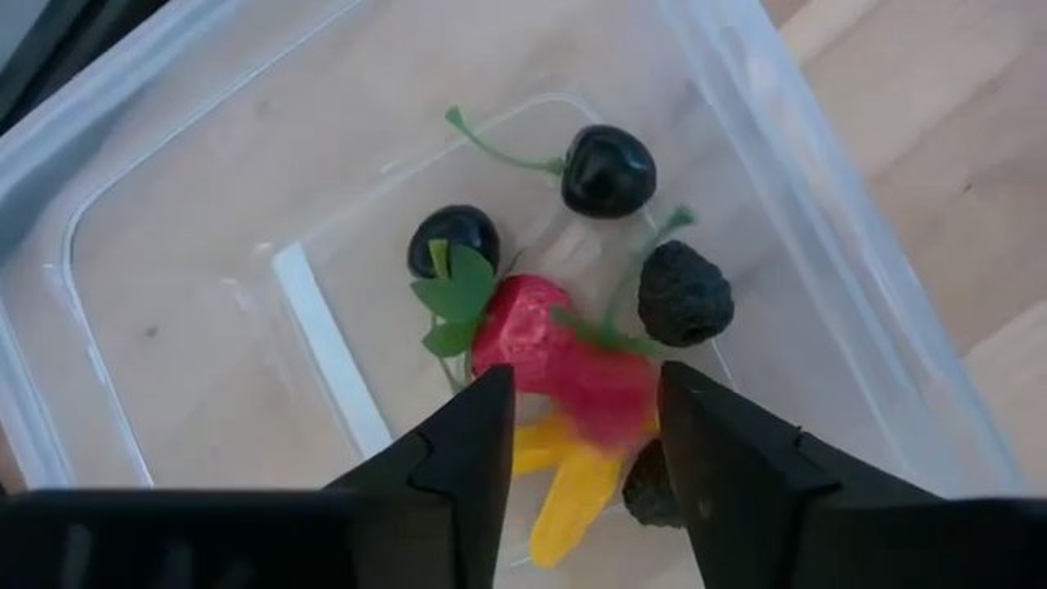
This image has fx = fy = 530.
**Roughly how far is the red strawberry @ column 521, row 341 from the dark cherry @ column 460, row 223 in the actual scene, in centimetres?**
About 3.6 cm.

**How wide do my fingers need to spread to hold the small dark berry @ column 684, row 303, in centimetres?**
About 2.3 cm.

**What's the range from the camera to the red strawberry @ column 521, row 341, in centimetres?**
About 13.7 cm.

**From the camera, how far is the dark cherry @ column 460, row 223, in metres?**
About 0.144 m.

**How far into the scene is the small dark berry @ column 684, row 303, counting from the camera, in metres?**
About 0.130 m.

